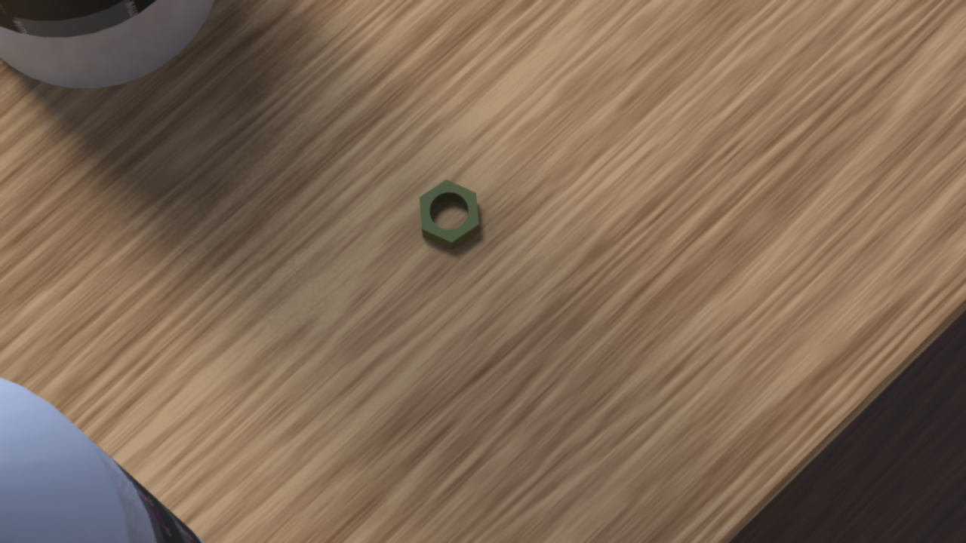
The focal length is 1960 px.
Prompt: Distance of the spot at (647,1) from camera < 40 cm? True or false?
Response: False

Prompt: How far is the nut @ (444,195) from where the picture was taken?
Response: 55.4 cm

Prompt: Would you say the spot at (190,38) lies more than 90 cm from where the camera is? True or false?
Response: False

Prompt: Can you measure the spot at (87,50) to the nut @ (444,195)?
Response: 10.6 cm

